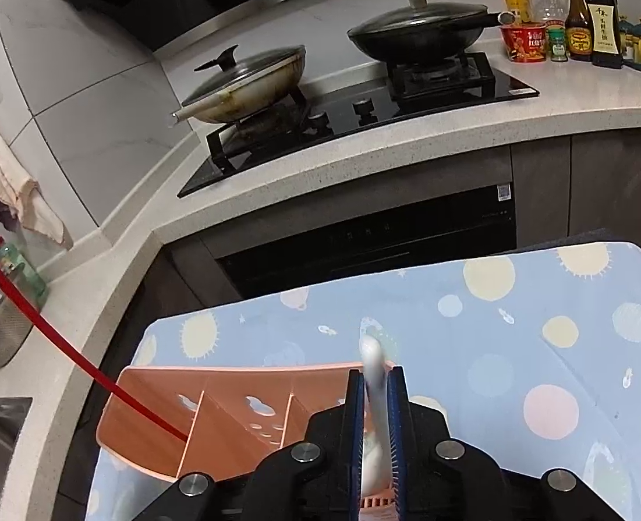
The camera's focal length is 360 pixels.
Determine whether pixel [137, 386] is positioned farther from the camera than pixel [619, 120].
No

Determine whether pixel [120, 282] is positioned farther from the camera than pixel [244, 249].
No

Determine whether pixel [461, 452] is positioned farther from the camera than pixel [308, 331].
No

